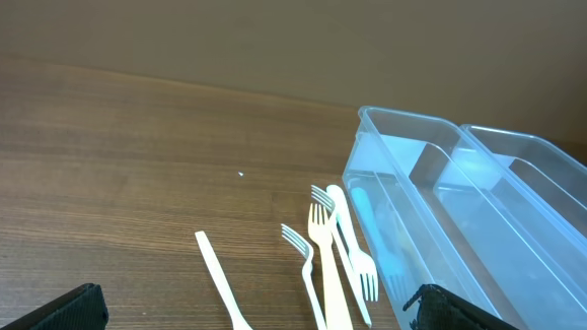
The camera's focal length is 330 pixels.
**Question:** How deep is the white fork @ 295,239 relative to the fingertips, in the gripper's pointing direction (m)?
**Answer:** approx. 0.209 m

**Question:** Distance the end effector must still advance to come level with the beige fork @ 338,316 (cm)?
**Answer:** approx. 12.5 cm

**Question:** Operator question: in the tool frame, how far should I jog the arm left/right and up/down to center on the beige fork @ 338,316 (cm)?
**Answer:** right: 6.3 cm / down: 14.5 cm

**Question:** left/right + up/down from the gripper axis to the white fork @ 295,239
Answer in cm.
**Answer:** right: 3.4 cm / down: 12.8 cm

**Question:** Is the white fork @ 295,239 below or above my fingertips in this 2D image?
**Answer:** above

